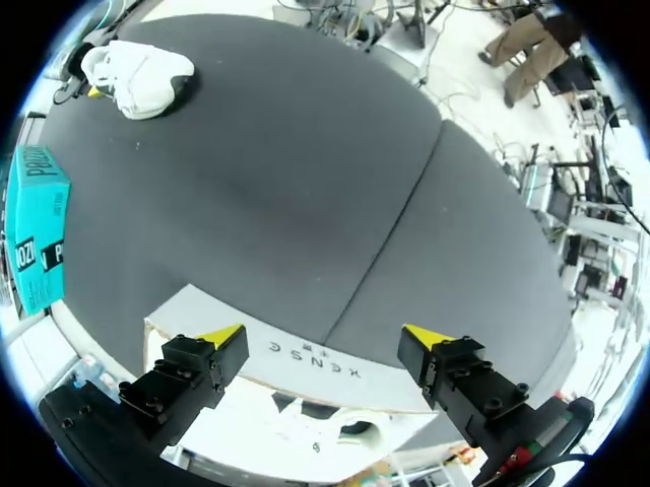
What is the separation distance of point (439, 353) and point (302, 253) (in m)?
0.194

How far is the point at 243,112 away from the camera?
0.675 feet

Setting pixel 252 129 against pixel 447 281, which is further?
pixel 447 281

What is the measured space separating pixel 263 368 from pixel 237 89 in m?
0.323

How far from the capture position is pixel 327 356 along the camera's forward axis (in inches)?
9.90

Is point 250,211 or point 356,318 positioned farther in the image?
point 356,318

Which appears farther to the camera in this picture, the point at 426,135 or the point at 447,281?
the point at 447,281

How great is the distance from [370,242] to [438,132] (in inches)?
7.33

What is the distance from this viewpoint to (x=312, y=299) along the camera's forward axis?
0.845ft

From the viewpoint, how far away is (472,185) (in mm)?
255

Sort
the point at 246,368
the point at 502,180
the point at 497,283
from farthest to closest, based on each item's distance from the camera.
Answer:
the point at 497,283, the point at 502,180, the point at 246,368

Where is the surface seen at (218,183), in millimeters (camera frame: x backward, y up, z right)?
(-219, 76, -124)

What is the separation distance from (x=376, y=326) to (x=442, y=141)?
0.273 meters

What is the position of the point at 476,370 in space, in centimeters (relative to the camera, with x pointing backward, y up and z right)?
(-5.3, -4.4, 5.4)

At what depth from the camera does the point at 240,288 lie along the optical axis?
0.245m

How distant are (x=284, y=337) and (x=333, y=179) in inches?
7.83

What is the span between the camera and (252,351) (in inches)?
7.68

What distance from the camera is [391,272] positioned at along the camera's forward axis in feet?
0.861

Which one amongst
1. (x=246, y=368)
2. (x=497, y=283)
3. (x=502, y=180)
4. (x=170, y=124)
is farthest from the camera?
(x=497, y=283)

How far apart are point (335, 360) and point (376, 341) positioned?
6.8 cm

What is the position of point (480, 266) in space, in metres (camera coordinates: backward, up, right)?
(-0.281, -0.028, 0.252)

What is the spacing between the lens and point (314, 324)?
265mm

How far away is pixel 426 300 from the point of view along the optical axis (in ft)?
0.911
